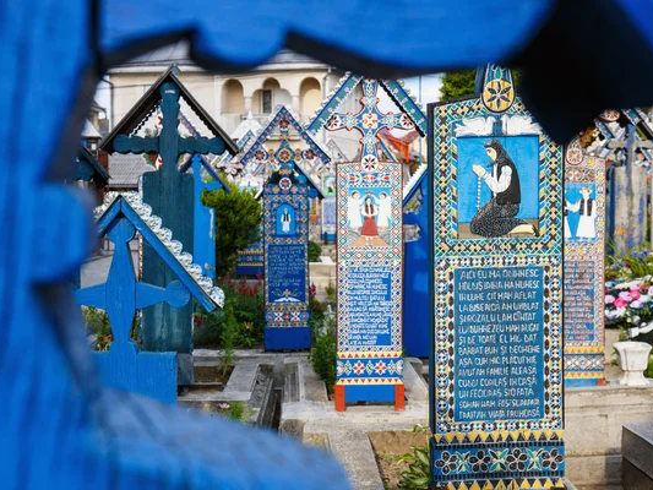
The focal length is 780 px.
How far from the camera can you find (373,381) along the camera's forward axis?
646cm

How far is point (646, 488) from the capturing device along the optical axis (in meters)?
4.79

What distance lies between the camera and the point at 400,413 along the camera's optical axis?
6275mm

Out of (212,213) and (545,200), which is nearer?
(545,200)

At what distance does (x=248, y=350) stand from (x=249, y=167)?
10366mm

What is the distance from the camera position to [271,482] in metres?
0.64

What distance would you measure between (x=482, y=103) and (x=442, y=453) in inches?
76.1

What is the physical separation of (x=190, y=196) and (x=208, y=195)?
6698mm

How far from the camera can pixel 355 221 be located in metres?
6.43

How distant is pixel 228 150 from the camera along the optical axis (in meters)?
7.88

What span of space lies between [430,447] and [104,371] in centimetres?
185

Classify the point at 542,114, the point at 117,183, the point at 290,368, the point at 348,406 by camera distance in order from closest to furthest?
1. the point at 542,114
2. the point at 348,406
3. the point at 290,368
4. the point at 117,183

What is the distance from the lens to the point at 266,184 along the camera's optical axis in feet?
31.5

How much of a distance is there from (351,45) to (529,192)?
3.84 m

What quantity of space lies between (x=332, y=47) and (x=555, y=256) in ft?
12.6

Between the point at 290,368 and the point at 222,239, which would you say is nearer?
the point at 290,368

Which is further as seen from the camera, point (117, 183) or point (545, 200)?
point (117, 183)

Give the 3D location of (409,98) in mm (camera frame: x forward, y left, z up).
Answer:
(6793, -726, 1277)

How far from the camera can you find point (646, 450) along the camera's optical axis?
4.70 m

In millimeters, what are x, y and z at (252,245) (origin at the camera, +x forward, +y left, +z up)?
(16061, 1509, -13)

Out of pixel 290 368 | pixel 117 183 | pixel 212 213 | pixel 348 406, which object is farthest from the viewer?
pixel 117 183

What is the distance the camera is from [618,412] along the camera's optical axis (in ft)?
18.2

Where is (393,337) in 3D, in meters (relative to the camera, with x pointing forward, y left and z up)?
(6.51, -0.56, -0.77)
